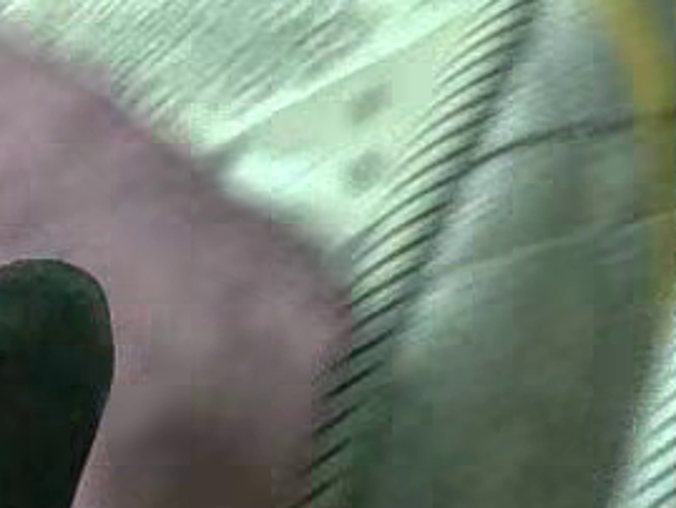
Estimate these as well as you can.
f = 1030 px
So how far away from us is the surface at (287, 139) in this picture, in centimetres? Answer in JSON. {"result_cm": 19.4}
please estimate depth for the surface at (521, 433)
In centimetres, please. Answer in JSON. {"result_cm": 17.5}
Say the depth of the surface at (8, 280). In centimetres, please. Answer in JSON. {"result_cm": 9.2}
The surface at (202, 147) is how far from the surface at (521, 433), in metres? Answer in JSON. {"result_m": 0.082}
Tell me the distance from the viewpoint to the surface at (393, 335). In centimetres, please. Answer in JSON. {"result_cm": 16.2}
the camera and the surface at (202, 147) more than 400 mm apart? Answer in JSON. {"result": false}
